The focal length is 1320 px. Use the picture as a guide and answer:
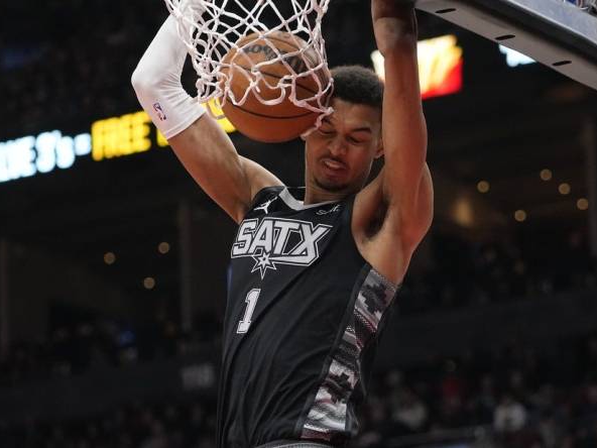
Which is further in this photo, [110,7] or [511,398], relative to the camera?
[110,7]

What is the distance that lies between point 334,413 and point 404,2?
105cm

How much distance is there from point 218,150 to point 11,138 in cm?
1613

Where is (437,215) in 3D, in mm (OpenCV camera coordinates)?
(2442, -151, 23265)

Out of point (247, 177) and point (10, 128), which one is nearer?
point (247, 177)

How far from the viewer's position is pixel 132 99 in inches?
730

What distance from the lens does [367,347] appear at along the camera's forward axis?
3.48 metres

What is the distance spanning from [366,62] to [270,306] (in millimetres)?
12973

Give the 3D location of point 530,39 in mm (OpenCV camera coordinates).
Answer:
(591, -468, 3359)

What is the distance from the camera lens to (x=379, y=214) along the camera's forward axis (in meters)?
3.53

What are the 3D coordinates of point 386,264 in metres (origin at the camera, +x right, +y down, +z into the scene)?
(0.23, 0.11, 3.48)

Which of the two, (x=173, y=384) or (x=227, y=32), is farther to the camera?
(x=173, y=384)

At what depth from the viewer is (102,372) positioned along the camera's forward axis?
20.9 metres

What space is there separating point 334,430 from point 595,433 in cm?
1022

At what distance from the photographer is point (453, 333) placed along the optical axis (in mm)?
18080

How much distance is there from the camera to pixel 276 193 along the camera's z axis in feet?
12.4

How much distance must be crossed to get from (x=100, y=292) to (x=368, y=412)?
40.5 feet

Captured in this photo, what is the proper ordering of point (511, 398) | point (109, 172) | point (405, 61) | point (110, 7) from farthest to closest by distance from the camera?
1. point (110, 7)
2. point (109, 172)
3. point (511, 398)
4. point (405, 61)

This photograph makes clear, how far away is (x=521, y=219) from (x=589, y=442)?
13053 mm

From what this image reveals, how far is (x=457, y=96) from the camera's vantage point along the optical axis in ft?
62.0

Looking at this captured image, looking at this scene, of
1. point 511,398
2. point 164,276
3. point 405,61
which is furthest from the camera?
point 164,276

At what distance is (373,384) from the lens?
1852 centimetres

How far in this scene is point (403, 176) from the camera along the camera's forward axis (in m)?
3.39
